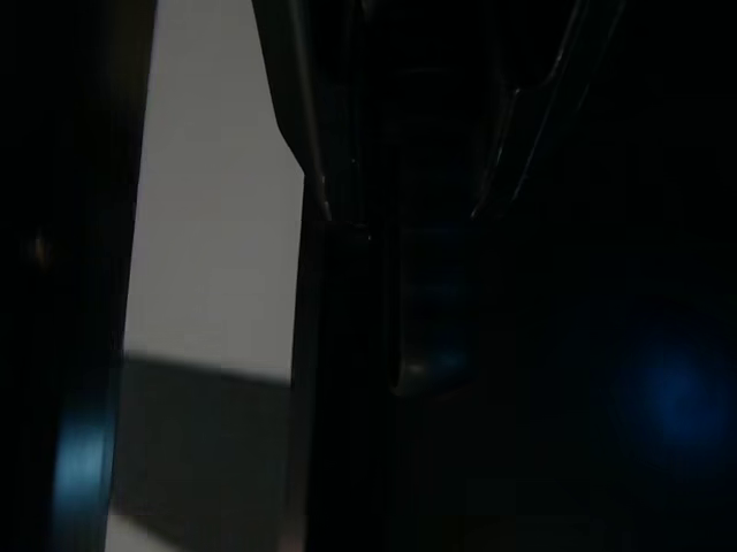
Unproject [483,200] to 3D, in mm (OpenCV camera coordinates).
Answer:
(20, -15, 81)

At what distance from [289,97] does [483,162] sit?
3.4 centimetres

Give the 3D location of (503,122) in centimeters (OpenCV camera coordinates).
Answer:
(2.0, -2.5, 6.8)

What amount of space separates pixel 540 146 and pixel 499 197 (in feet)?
0.038

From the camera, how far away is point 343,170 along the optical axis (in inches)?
2.86

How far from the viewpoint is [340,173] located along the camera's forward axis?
2.87 inches

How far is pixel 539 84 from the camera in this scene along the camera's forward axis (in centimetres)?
6.3

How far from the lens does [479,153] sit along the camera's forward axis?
7.8cm

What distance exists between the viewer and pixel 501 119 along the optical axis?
68mm

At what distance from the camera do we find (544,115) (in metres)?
0.067

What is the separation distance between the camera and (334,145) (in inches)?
2.70

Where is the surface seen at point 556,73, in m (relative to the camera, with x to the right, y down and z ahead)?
(0.026, -0.029, 0.062)

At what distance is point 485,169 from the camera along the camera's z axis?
0.078 metres

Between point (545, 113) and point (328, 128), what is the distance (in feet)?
0.104

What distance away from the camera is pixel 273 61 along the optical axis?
6.1 cm
